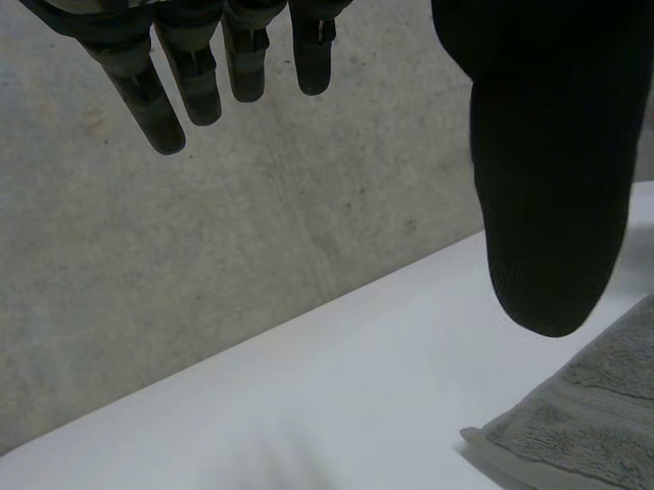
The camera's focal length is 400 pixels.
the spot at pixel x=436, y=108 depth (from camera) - 80.9 cm
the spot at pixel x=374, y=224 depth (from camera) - 76.9 cm
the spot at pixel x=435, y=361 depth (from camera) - 42.9 cm
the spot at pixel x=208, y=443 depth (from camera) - 41.6 cm
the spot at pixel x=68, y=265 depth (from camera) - 58.9 cm
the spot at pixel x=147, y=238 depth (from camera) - 62.6 cm
